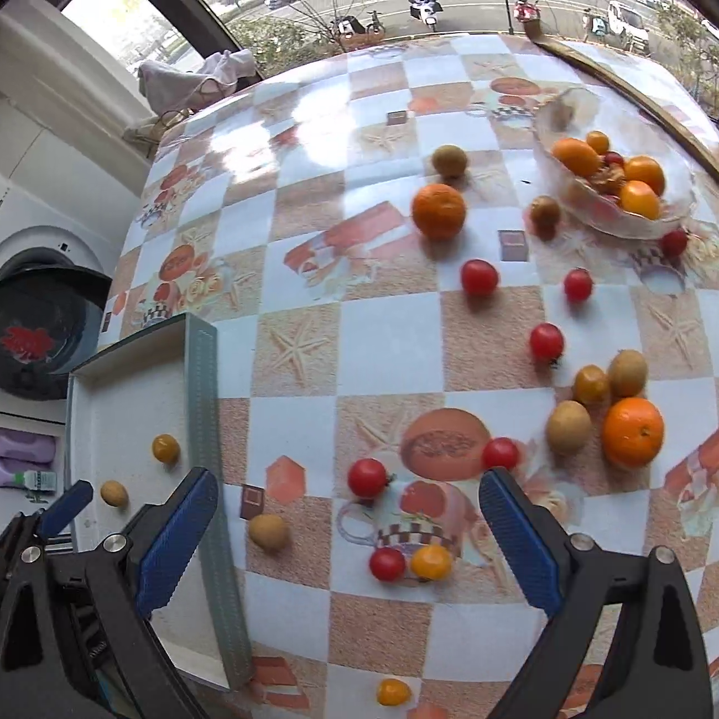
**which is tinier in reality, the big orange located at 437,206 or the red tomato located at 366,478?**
red tomato

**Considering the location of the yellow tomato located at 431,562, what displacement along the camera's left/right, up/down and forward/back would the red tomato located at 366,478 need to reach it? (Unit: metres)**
0.034 right, 0.043 down, 0.021 back

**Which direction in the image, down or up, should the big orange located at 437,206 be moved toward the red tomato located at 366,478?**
down

